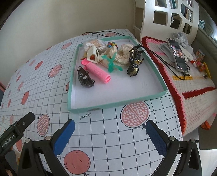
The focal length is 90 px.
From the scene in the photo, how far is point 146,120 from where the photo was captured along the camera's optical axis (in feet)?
0.499

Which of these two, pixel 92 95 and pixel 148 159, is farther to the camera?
pixel 92 95

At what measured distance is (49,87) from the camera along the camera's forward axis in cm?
23.0

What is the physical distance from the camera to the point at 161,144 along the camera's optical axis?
5.5 centimetres

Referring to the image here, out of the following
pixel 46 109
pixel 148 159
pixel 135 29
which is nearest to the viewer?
pixel 148 159

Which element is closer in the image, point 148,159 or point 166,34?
point 148,159

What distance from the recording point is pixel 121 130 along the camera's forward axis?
14.8 centimetres

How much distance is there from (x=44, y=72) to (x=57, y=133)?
33.5cm

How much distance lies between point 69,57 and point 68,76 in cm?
11.4

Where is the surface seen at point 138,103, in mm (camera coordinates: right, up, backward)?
(66, -32, -175)

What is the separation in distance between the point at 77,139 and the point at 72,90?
0.119 metres

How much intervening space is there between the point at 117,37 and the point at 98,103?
28.0cm

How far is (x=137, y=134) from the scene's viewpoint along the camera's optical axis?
0.460 feet

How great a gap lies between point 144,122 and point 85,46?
0.866ft

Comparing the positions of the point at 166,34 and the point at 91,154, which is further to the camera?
the point at 166,34

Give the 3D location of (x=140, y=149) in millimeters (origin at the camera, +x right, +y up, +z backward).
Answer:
(61, -115, -123)

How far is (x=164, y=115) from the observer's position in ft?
0.494

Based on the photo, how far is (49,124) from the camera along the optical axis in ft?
0.531

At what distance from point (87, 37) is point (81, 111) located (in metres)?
0.399

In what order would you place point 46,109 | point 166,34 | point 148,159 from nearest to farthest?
point 148,159 → point 46,109 → point 166,34

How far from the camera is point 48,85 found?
0.234m

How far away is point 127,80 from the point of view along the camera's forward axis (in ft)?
0.689

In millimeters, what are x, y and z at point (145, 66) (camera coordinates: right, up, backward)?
(109, 64, -230)
